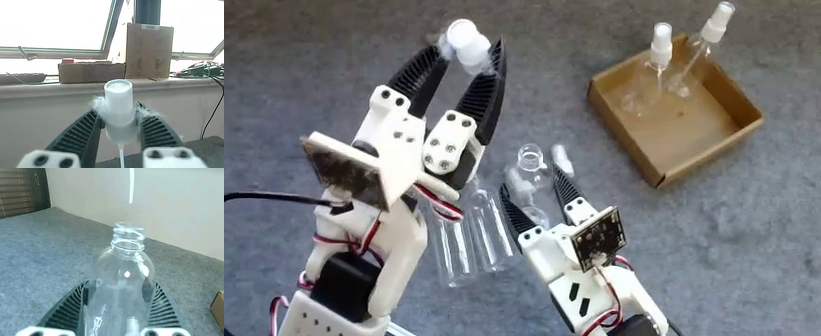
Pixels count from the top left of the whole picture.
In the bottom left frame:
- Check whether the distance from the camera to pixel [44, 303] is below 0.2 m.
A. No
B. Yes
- A
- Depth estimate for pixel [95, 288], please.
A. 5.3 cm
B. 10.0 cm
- B
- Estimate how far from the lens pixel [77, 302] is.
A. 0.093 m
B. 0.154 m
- A
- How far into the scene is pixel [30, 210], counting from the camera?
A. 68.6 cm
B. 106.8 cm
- A
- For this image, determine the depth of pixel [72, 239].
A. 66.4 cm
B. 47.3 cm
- B
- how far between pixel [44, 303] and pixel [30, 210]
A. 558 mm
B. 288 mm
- A
